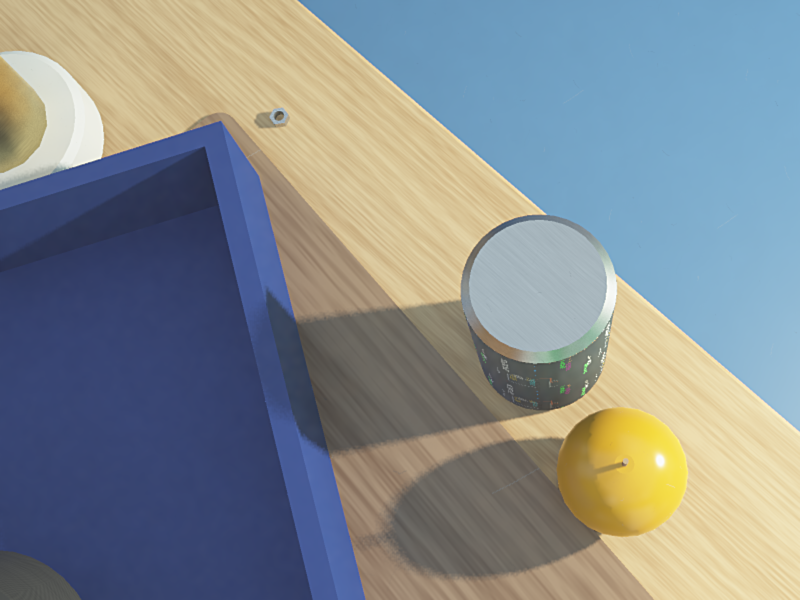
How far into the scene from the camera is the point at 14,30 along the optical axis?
0.690 meters

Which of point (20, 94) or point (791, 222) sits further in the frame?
point (791, 222)

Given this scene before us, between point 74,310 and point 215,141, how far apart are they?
139 millimetres

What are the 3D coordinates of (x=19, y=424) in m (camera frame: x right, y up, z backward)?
(-0.207, -0.068, -0.615)

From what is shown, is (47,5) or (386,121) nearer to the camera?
(386,121)

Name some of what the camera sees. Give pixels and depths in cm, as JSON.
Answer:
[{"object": "nut", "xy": [283, 120], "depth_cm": 64.3}]

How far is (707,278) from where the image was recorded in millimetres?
1235

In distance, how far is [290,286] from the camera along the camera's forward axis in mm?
619

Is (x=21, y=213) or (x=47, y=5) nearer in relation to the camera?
(x=21, y=213)

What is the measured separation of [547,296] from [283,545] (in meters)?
0.204

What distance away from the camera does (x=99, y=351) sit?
620mm

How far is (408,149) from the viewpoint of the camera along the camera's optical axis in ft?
2.079

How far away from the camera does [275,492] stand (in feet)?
1.923

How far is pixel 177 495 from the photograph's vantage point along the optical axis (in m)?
0.593

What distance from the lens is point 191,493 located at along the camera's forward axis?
59.2cm

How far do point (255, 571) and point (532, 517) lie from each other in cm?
14.4

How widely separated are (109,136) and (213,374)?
162mm

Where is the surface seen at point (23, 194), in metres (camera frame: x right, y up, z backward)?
(-0.191, 0.053, -0.572)
